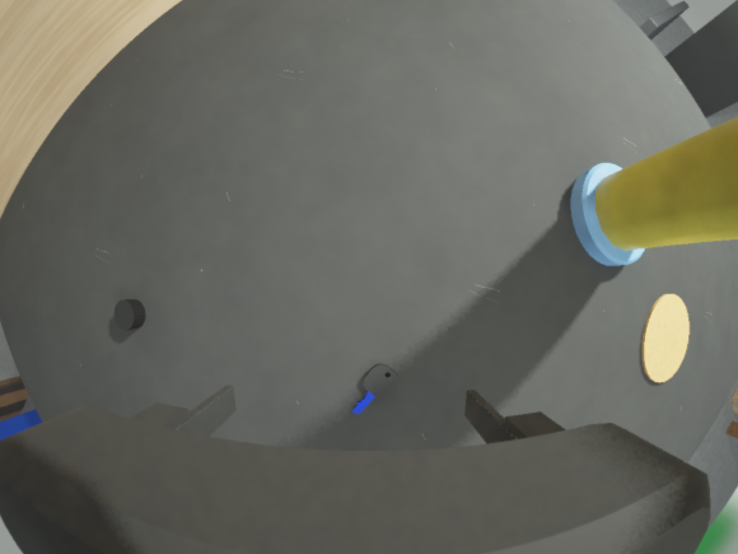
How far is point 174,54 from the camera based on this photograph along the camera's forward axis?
225mm

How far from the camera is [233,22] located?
226mm

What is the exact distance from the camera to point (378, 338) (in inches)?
8.59

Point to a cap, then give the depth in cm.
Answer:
[129, 313], 20.1 cm

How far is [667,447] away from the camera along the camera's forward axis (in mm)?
217

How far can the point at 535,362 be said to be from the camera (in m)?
0.219

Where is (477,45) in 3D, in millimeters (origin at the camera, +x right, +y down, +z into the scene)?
(102, -218, 227)

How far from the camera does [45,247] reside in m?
0.217

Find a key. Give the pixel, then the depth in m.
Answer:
[378,385], 0.213 m

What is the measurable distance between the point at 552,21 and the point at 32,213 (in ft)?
2.155

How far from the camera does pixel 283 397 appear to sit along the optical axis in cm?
21.6

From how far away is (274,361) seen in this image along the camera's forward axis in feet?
0.712

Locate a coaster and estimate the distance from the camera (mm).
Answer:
(664, 338), 217 mm

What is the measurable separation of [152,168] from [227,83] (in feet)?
0.331

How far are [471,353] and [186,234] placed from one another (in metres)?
0.238

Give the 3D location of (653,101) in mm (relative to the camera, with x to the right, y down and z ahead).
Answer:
(351, -220, 230)

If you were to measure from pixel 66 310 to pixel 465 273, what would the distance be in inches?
15.07
